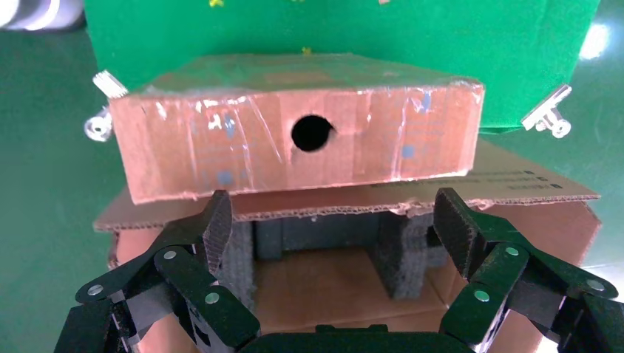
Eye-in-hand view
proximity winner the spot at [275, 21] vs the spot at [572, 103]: the spot at [275, 21]
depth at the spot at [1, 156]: 37.7 cm
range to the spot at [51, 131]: 36.9 cm
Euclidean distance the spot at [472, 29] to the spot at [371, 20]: 11.4 cm
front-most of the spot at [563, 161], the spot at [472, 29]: the spot at [472, 29]
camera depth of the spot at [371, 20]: 34.0 cm
